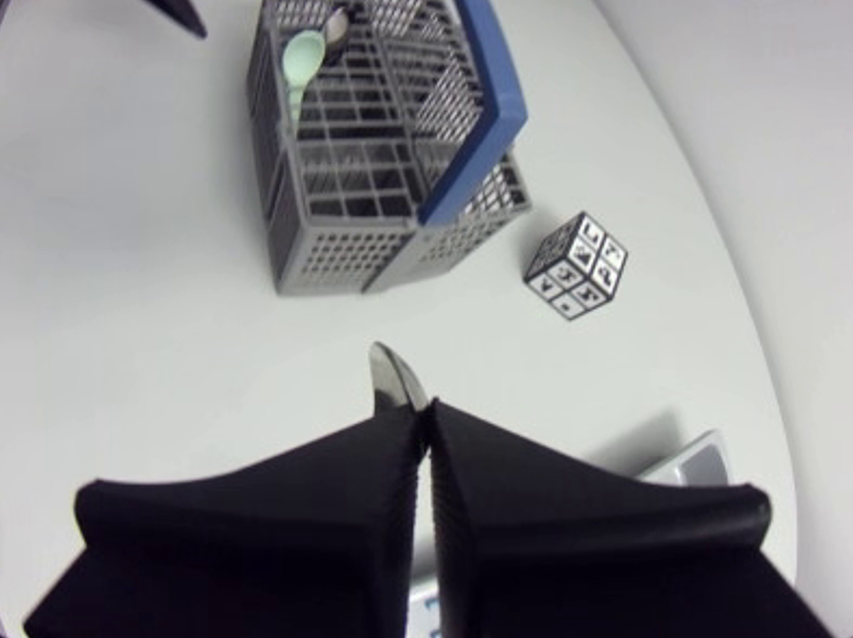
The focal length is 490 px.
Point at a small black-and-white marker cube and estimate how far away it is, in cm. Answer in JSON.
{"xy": [579, 267], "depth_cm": 39.1}
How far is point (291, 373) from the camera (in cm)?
32.6
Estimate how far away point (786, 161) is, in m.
0.523
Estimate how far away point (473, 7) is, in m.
0.204
